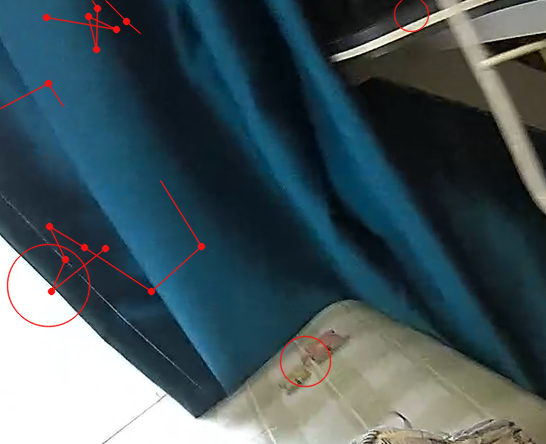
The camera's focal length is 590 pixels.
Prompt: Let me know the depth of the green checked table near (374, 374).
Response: 47.4 centimeters

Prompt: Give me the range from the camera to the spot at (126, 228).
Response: 49.9 centimeters

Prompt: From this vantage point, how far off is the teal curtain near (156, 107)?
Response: 47.3 centimeters

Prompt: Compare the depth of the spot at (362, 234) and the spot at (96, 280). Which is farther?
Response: the spot at (96, 280)

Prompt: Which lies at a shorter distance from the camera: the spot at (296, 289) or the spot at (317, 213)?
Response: the spot at (317, 213)

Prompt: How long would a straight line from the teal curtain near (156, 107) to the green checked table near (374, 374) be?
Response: 27.2 centimeters

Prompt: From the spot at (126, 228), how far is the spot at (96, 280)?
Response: 9.0 centimeters

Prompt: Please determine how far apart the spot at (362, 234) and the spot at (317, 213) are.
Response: 3.9 centimeters

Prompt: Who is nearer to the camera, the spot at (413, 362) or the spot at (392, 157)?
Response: the spot at (392, 157)

